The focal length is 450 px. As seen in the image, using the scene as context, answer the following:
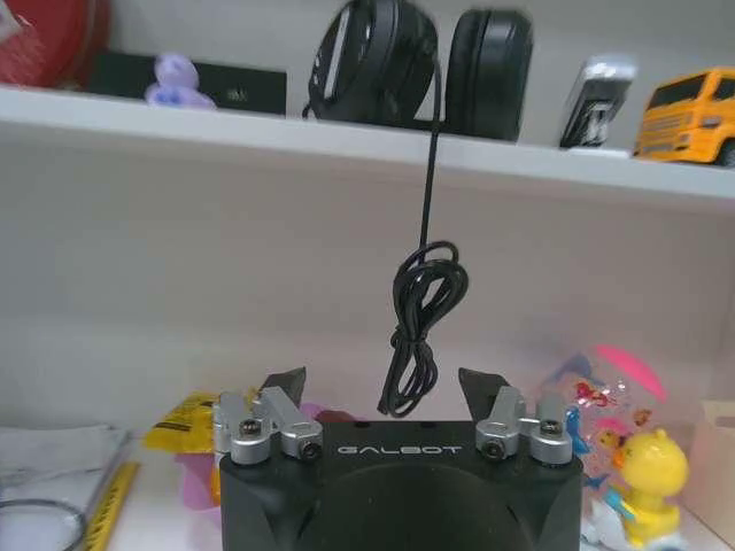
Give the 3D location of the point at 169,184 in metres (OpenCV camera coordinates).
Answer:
(-0.208, -0.102, 0.483)

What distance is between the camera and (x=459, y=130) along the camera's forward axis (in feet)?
0.973

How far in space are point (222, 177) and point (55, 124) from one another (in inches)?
9.49

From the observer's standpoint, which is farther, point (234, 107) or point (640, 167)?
point (234, 107)

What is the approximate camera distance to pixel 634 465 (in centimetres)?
39.9

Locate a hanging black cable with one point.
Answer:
(416, 333)

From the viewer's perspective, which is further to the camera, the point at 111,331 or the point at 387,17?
the point at 111,331

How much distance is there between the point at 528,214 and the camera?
520 millimetres

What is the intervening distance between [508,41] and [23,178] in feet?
1.612

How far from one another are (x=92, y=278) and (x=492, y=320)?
0.460 m

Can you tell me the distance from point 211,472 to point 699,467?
50.5 centimetres

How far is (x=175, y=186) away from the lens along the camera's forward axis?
0.484 m

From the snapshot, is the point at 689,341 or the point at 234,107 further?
the point at 689,341

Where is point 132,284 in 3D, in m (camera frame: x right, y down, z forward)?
(-0.256, 0.006, 0.499)

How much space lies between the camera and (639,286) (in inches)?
21.50

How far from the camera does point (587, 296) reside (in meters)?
0.543

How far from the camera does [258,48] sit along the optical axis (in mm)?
469

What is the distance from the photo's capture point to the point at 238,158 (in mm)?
364
